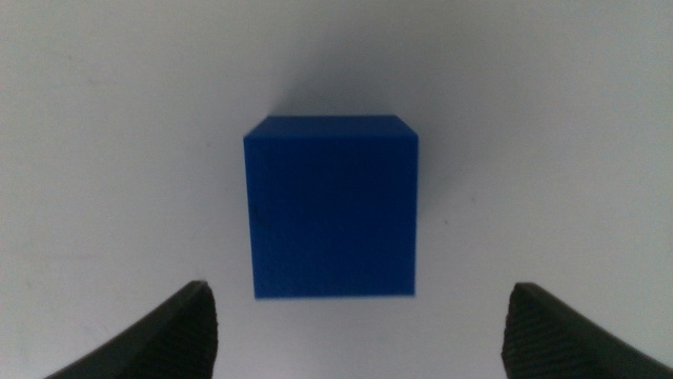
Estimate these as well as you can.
> Along the line the hand is pointing, how far ahead of the fingertips does the blue cube located at (x=332, y=163) lie?
roughly 0.9 inches
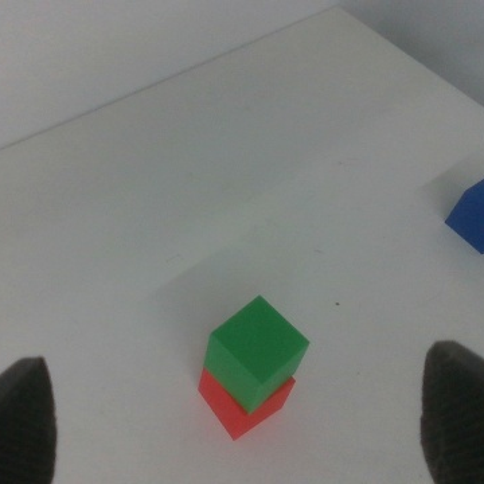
> Along the line the hand is pointing, how far ahead of the fingertips does the green cube located at (x=256, y=347) lie?
roughly 9.8 inches
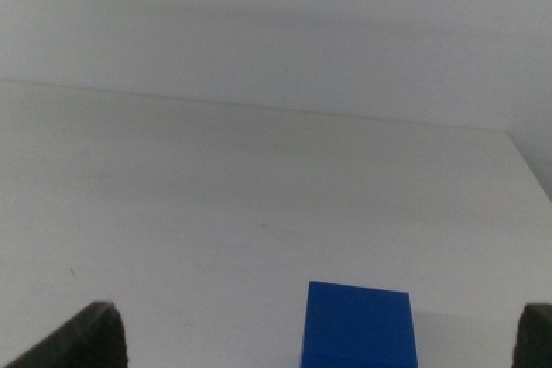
> Along the line the hand is pointing, how far ahead of the fingertips does the blue cube located at (x=360, y=357) lie?
roughly 4.8 inches
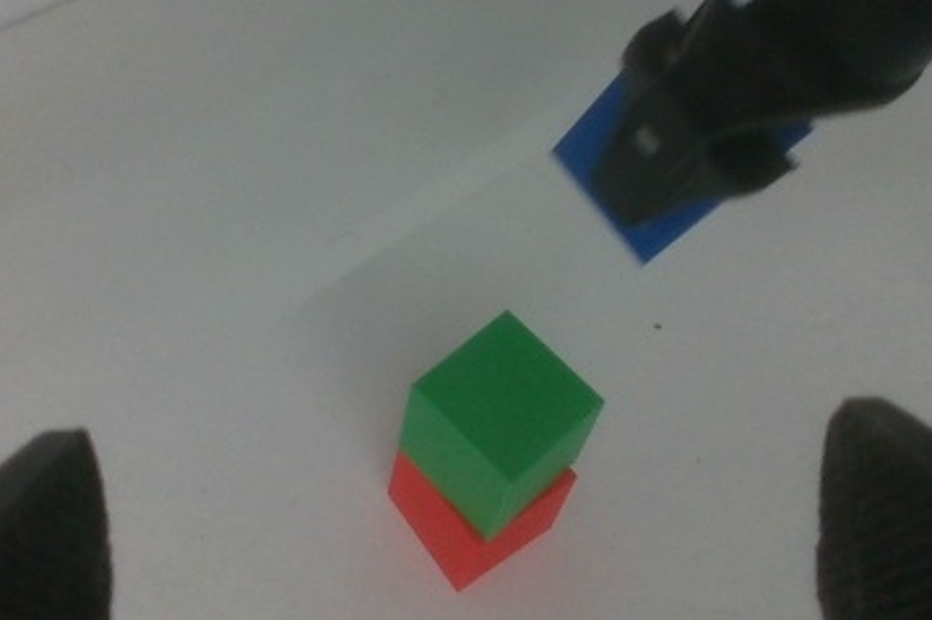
> Along the line the hand is pointing, how far ahead of the fingertips does the green cube located at (x=503, y=410) lie?
roughly 9.8 inches
